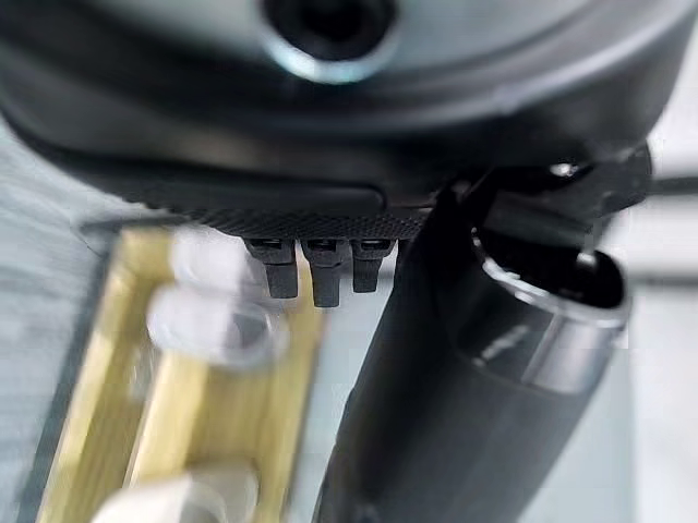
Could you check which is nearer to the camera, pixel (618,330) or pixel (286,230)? pixel (618,330)
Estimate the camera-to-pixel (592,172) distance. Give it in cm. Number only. 6.0
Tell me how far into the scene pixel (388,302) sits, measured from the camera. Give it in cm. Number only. 7.6
